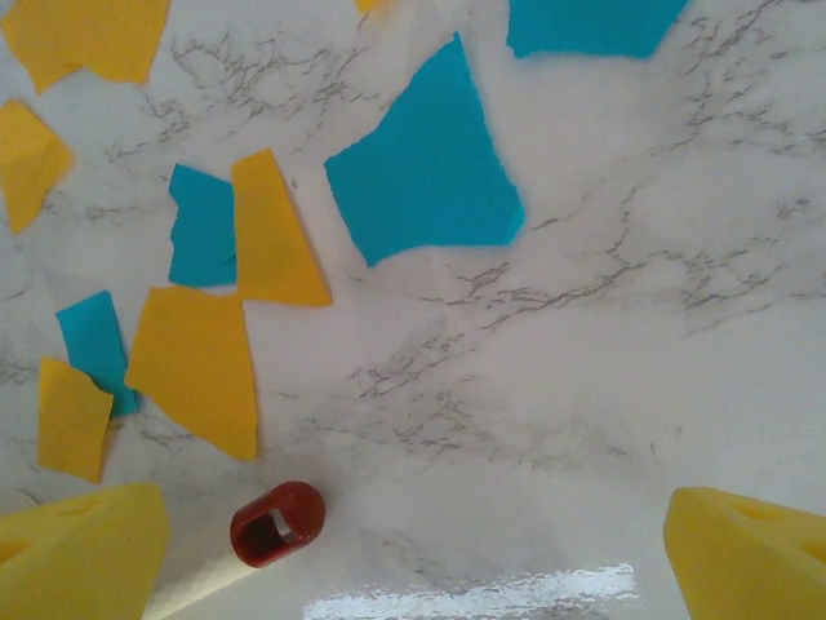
Aiming the end effector at the large teal scrap at pixel [422, 181] requires, in the camera image, a move up.
The large teal scrap at pixel [422, 181] is at a depth of 0.181 meters.
